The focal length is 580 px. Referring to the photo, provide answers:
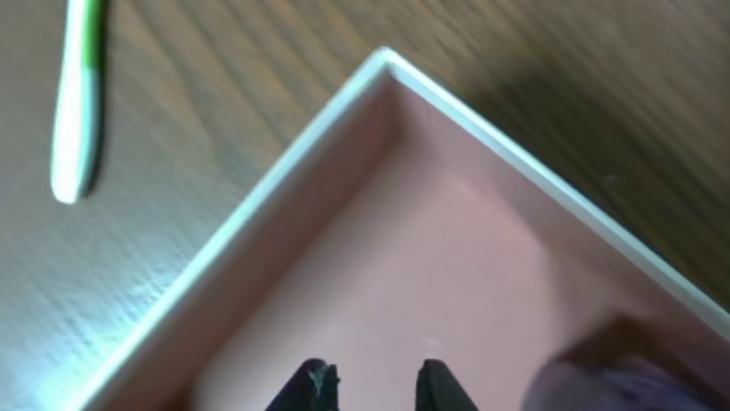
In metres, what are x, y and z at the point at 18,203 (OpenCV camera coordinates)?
(-0.131, -0.001, 0.220)

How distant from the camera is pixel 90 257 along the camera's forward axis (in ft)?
0.709

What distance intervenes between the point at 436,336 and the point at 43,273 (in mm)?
147

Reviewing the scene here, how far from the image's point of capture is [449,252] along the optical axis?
0.202m

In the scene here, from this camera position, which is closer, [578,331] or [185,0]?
[578,331]

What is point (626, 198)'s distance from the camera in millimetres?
198

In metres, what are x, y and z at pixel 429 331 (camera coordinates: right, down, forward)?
(0.022, 0.043, 0.202)

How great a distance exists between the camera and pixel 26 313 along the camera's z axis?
217 millimetres

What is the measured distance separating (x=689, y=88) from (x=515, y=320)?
100 millimetres

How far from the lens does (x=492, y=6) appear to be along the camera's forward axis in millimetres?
206

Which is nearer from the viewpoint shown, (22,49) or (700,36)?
(700,36)

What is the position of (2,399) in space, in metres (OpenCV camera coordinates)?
(-0.134, 0.072, 0.217)

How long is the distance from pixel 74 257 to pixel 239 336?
0.070 m

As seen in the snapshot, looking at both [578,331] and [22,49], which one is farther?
[22,49]

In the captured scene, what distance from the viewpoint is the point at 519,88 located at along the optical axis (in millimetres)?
204

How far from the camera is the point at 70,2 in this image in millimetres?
220

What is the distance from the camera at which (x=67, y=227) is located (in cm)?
21.8

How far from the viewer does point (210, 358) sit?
0.207m

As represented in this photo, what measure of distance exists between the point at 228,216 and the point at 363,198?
50mm

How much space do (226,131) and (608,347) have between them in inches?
6.03

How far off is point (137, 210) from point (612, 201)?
0.170 meters
